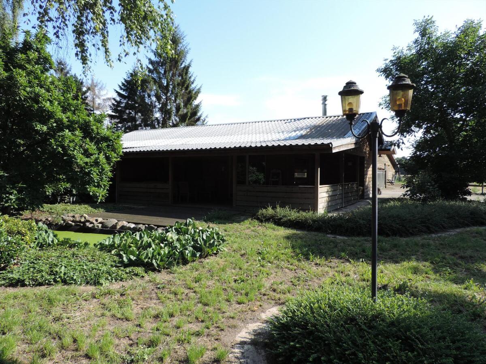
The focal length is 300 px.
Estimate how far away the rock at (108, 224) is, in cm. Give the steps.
Endpoints: (102, 228), (114, 219)
Real size ≈ 38.5 cm
Apparent size = sqrt((114 - 102)^2 + (228 - 219)^2) = 15 px
Depth = focal length * real size / apparent size = 300 * 38.5 / 15 = 770.0 cm
